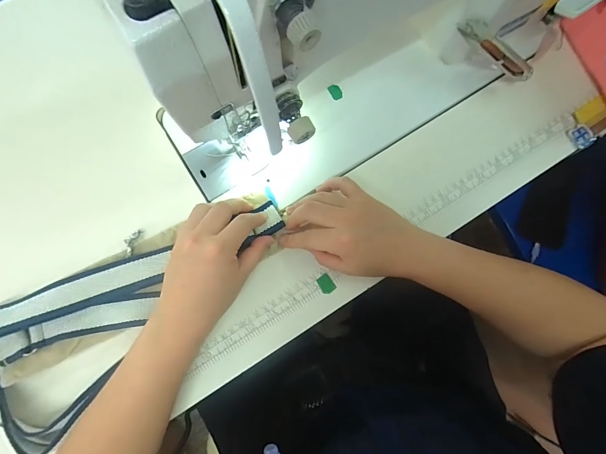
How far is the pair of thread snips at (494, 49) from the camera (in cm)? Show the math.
Opposite edges: (464, 21), (526, 79)
Real size ≈ 9.2 cm
Size in the image = √((526 - 464)² + (79 - 21)²) = 85 px
Focal length ≈ 300 px
Distance = focal length · real size / size in the image = 300 · 9.2 / 85 = 32.5 cm
